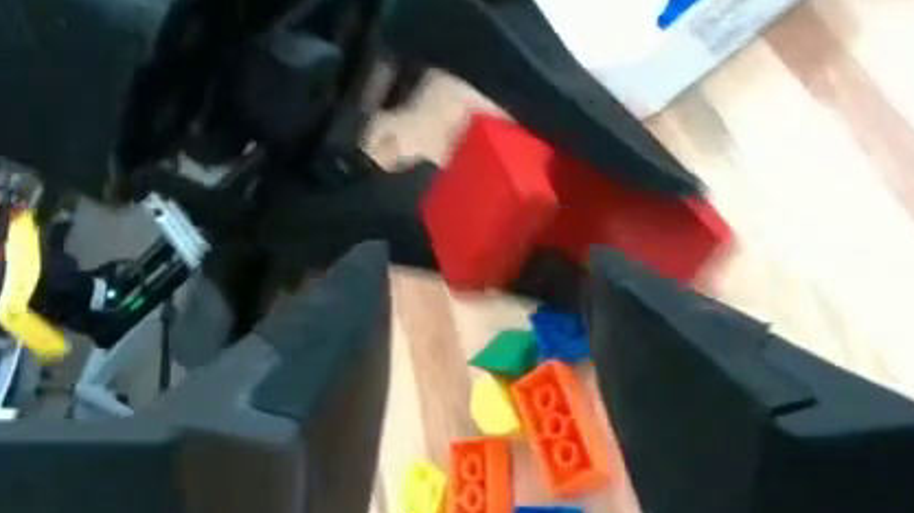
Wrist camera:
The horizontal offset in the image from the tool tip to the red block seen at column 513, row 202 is 0.8 centimetres right.
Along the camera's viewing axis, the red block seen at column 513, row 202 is 14.8 centimetres out.
